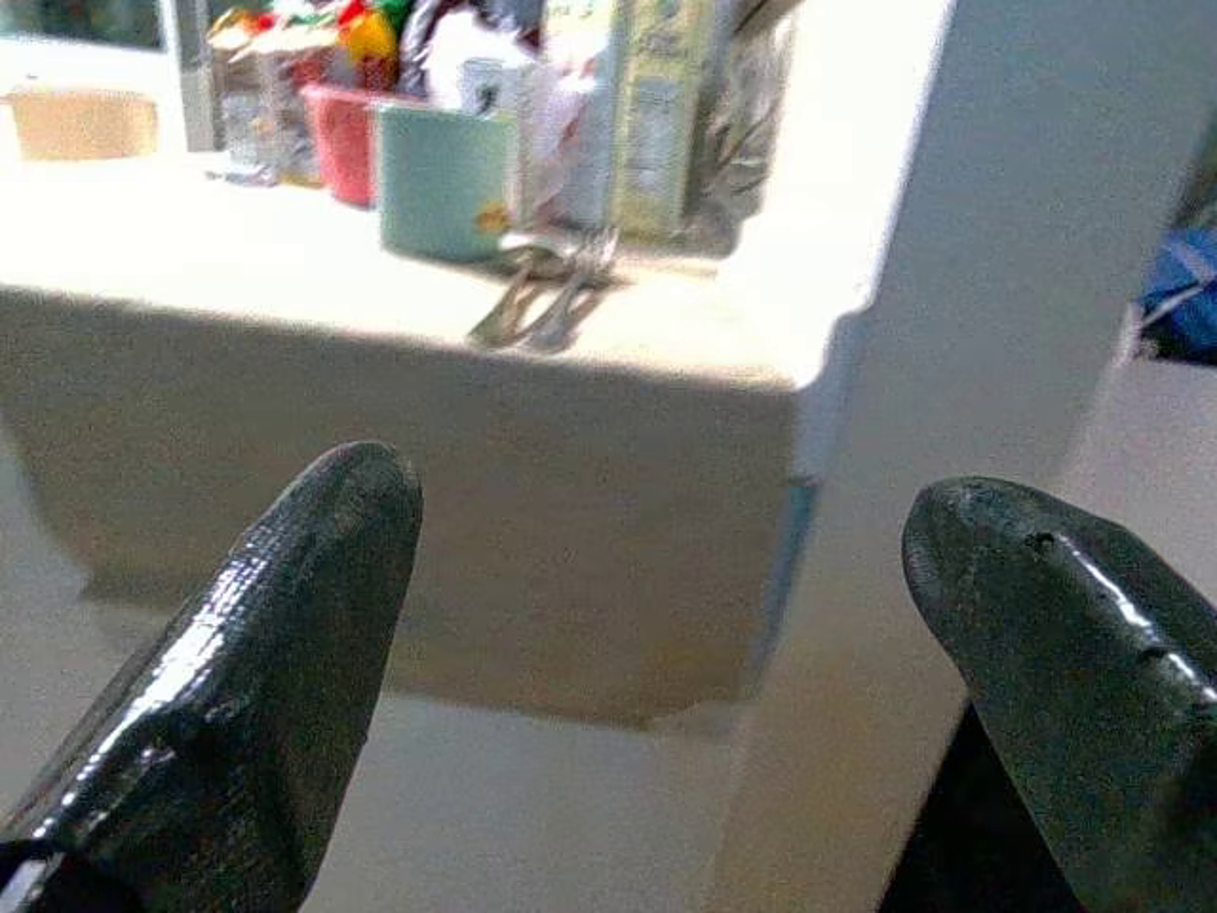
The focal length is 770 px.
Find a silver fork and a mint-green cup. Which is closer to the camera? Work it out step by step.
Silver fork: pixel (594, 257), depth ≈ 46.3 cm
Mint-green cup: pixel (432, 200), depth ≈ 41.0 cm
Comparison: 41.0 < 46.3
Answer: mint-green cup
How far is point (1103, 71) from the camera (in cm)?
23.2
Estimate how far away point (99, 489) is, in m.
0.321
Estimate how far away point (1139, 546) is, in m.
0.074
